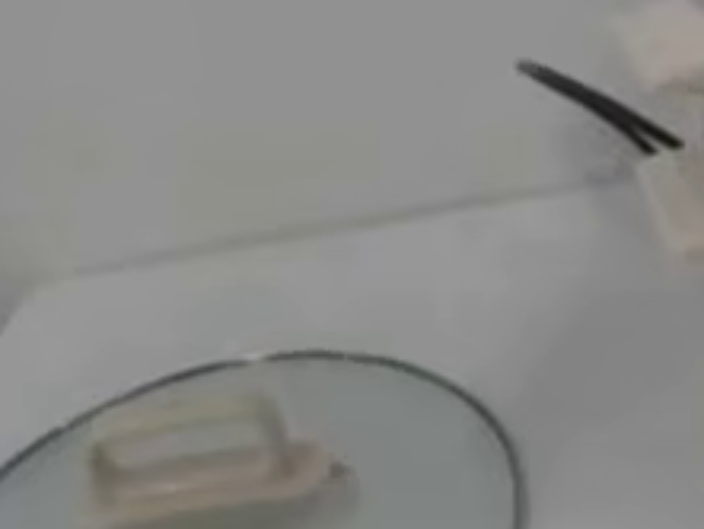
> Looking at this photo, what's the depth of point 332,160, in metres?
0.714 m.
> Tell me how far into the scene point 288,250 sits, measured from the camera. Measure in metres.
0.721 m.
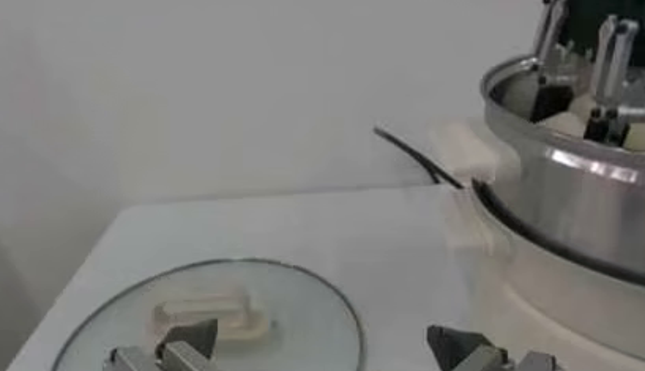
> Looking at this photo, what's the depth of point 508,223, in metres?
0.338 m.
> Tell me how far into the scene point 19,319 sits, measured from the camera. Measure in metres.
0.842 m.
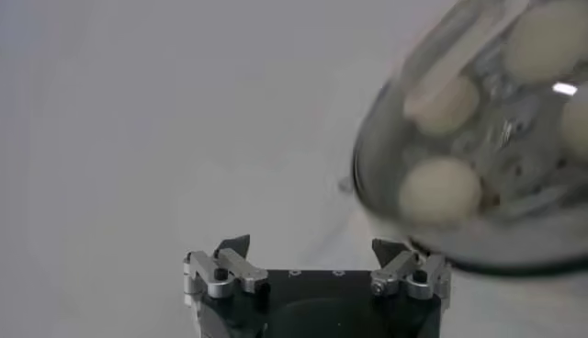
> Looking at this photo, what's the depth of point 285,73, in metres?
0.537 m.
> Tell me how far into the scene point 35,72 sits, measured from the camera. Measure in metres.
0.474 m.
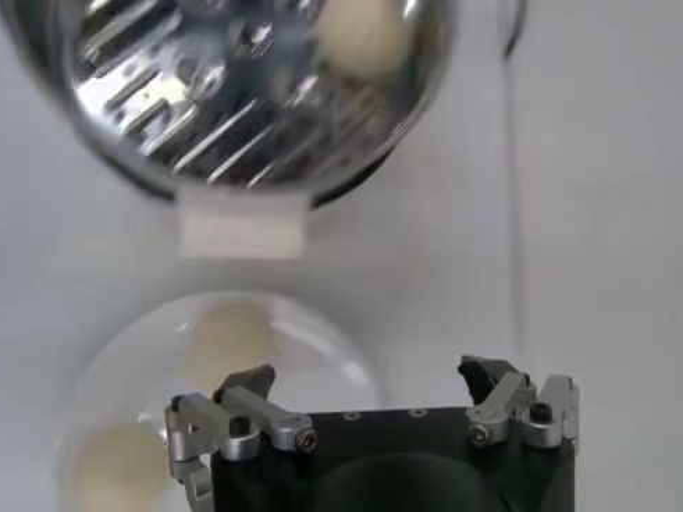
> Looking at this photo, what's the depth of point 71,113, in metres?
0.294 m.
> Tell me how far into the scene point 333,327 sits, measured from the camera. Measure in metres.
0.501 m.
